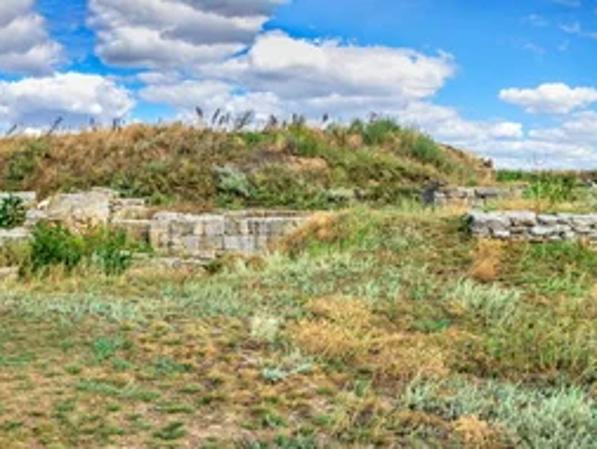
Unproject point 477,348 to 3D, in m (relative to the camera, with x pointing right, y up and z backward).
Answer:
(1.49, -1.05, -8.88)

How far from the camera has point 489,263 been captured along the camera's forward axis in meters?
13.4

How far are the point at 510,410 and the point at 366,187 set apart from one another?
1919 cm

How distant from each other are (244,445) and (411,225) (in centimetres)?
975

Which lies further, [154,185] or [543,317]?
[154,185]

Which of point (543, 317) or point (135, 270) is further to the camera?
point (135, 270)

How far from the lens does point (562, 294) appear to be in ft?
40.0

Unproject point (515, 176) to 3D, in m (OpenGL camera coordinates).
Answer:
(6.68, 1.51, -33.01)

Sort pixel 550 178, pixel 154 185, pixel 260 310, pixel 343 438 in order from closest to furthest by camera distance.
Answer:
pixel 343 438, pixel 260 310, pixel 154 185, pixel 550 178

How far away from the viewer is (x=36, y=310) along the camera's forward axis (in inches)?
388

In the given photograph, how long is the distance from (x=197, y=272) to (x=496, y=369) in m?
6.66

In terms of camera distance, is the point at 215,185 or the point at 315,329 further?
the point at 215,185

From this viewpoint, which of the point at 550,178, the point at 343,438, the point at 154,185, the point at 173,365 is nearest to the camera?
the point at 343,438

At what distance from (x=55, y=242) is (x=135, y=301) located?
3.83 m

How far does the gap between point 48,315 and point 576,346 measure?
478cm

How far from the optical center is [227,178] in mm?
25082

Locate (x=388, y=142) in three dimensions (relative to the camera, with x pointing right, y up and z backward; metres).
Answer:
(2.53, 2.35, -29.92)

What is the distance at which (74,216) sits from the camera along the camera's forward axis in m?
18.5

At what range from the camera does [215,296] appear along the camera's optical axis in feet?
36.1

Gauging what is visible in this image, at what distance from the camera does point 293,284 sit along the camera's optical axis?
12.0m

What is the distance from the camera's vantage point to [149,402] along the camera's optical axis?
687cm

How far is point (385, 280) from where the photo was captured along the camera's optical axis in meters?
12.4

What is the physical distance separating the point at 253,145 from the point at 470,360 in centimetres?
1945
